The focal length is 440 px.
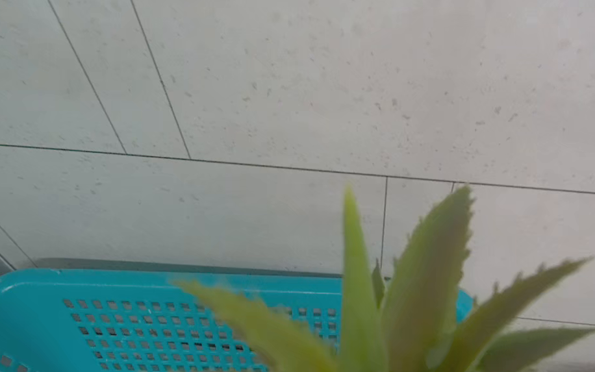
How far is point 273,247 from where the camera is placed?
12.11 inches

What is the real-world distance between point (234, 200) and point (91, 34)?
0.349 ft

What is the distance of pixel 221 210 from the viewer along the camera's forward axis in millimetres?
299

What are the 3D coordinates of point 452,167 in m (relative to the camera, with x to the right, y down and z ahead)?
(0.086, -0.009, 0.235)

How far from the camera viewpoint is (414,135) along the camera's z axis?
9.07 inches

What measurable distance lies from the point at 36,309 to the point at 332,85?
0.25 meters

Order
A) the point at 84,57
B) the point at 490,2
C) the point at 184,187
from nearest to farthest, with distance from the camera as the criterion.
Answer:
1. the point at 490,2
2. the point at 84,57
3. the point at 184,187

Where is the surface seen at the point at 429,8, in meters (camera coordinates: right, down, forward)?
(0.056, -0.068, 0.190)

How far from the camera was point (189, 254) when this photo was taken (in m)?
0.33

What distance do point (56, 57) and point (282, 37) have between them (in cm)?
11.6

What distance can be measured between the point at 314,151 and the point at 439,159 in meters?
0.07

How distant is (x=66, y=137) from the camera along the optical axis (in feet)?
0.93

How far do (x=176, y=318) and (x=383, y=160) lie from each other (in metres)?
0.19

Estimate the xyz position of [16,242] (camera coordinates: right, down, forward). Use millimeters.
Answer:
(-195, 42, 347)

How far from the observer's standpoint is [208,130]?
0.26 meters

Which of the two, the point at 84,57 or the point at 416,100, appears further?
the point at 84,57

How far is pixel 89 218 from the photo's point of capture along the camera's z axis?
0.32 m

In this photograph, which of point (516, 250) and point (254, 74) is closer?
point (254, 74)

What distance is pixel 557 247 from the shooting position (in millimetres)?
249

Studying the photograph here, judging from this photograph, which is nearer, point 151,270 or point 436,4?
point 436,4

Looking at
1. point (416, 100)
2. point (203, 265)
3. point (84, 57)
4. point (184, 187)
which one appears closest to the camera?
point (416, 100)

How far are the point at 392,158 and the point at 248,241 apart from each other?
119mm

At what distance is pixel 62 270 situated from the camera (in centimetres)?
32.8
